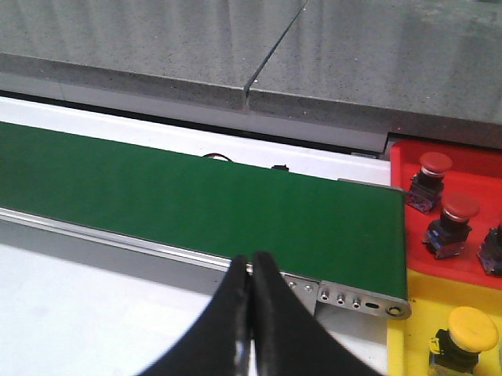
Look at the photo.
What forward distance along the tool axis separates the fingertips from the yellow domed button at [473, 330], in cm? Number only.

15.3

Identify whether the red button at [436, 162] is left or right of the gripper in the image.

right

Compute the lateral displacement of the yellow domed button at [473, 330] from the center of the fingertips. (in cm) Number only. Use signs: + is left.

-17.6

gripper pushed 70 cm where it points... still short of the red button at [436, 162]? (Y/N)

N

